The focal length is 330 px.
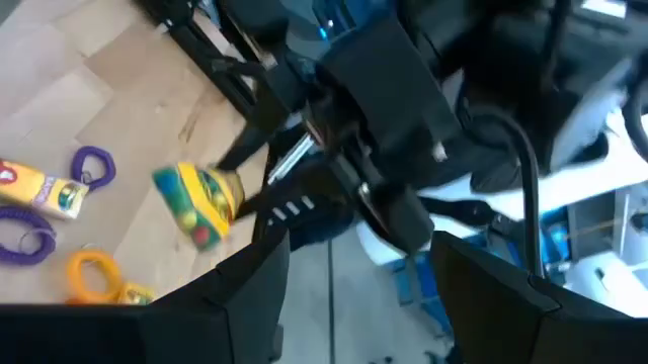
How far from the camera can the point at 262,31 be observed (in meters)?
0.174

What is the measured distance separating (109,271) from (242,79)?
19.44 inches

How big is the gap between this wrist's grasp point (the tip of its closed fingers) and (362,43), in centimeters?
9.0

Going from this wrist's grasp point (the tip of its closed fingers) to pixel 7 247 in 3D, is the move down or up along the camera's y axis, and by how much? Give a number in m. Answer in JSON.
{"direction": "down", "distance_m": 0.031}

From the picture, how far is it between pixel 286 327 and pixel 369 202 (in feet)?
5.931

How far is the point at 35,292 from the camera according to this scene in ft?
0.875

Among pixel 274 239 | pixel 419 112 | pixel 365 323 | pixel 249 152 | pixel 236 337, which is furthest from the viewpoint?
pixel 365 323

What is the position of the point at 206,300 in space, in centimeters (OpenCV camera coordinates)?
(-2.2, 2.1, 6.1)

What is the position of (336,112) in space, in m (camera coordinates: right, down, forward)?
(0.005, -0.040, 0.178)

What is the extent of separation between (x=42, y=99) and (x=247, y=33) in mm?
297

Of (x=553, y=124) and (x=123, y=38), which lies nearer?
(x=553, y=124)

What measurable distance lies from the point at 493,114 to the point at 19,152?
389mm

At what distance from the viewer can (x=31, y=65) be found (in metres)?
0.337

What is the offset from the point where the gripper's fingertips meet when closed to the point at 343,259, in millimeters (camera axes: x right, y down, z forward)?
(136, 629, 2762)

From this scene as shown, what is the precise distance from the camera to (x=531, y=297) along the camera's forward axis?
63 mm

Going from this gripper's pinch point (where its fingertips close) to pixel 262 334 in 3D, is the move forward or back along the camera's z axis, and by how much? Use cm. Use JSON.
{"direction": "back", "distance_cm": 3.0}

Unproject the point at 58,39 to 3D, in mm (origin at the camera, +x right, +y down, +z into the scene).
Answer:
(-311, -168, 375)

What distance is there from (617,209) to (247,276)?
4.893 metres

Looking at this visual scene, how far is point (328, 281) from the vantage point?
2456 mm

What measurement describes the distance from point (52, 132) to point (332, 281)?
2.337 m

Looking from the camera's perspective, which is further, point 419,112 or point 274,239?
point 419,112

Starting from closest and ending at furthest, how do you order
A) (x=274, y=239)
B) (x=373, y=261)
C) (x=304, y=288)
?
(x=274, y=239)
(x=304, y=288)
(x=373, y=261)

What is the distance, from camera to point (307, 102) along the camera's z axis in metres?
0.183

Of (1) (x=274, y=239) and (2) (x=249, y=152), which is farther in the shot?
(2) (x=249, y=152)

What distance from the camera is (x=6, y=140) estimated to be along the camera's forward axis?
291 millimetres

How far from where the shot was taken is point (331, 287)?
244.2cm

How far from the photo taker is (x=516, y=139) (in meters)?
0.171
